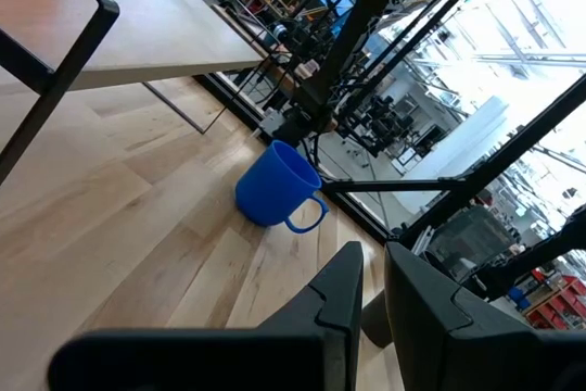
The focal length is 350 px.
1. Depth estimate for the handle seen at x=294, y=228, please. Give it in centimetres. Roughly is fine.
50
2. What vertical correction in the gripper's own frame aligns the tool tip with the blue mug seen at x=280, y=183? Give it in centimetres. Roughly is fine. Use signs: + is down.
8
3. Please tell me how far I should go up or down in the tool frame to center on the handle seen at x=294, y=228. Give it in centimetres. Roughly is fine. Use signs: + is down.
16
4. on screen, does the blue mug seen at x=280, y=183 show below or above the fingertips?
above
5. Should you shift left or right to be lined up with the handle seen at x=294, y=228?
left
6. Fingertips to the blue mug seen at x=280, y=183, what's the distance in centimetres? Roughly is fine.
35
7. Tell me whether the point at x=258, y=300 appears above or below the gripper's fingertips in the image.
below
